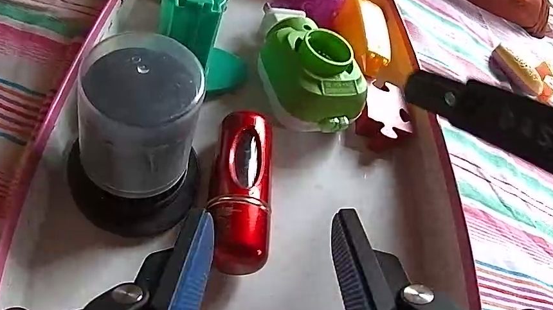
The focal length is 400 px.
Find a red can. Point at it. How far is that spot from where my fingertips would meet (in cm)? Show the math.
Where the fingertips would meet: pixel (270, 216), depth ≈ 13.1 cm
Red can: pixel (239, 187), depth ≈ 14.7 cm
Forward = object depth − fingertip depth = 14.7 − 13.1 = 1.6 cm
Right of the fingertips ≈ -1.2 cm
Down from the fingertips ≈ -0.7 cm
Distance = √(forward² + right² + down²) = √(1.6² + (-1.2)² + (-0.7)²) = 2.1 cm
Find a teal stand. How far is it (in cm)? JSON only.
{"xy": [192, 8], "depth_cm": 16.1}
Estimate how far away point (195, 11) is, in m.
0.162
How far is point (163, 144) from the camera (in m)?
0.119
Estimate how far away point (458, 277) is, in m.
0.160
